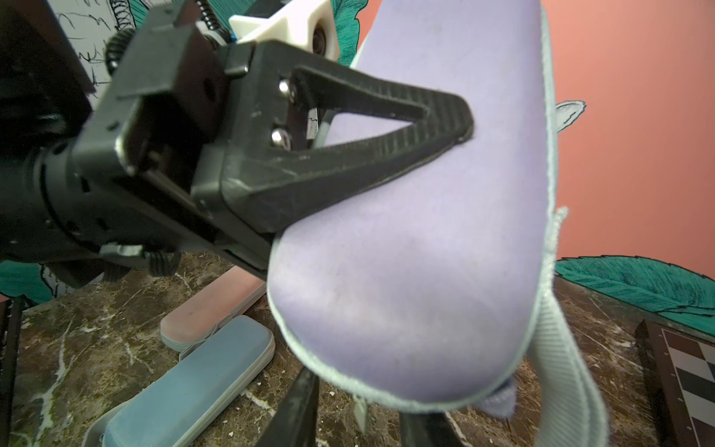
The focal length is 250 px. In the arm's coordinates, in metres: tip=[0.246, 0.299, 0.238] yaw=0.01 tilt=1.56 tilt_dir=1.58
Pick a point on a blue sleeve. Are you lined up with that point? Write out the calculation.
Blue sleeve: at (194, 382)
Spot straight below the gripper: (355, 372)
Error right in the image ~ -0.175 m
Error up in the image ~ 0.111 m (measured in the arm's xy plane; from this camera angle, the point appears below the landing spot)
Image right, in the arm's axes = (cos(yaw), sin(yaw)) = (cos(0.01), sin(0.01)) = (1.000, 0.010)
Image up, in the arm's axes = (-sin(yaw), cos(yaw)) = (-0.010, 1.000)
Move = error right * image right + error up * image up = -0.175 * (1.000, 0.010) + 0.111 * (-0.010, 1.000) = (-0.176, 0.109) m
New position = tip + move = (0.246, 0.299) + (-0.176, 0.109) = (0.070, 0.408) m
Length of the move = sqrt((-0.176)**2 + 0.109**2) = 0.207 m
Lined up (within 0.02 m)? 0.207 >= 0.02, so no
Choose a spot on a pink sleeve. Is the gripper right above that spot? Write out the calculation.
Pink sleeve: at (216, 301)
Spot straight below the gripper: (355, 372)
Error right in the image ~ -0.202 m
Error up in the image ~ 0.221 m
Image right, in the arm's axes = (cos(yaw), sin(yaw)) = (cos(0.01), sin(0.01)) = (1.000, 0.010)
Image up, in the arm's axes = (-sin(yaw), cos(yaw)) = (-0.010, 1.000)
Move = error right * image right + error up * image up = -0.202 * (1.000, 0.010) + 0.221 * (-0.010, 1.000) = (-0.204, 0.219) m
New position = tip + move = (0.246, 0.299) + (-0.204, 0.219) = (0.042, 0.518) m
Length of the move = sqrt((-0.204)**2 + 0.219**2) = 0.299 m
Lined up (within 0.02 m)? 0.299 >= 0.02, so no
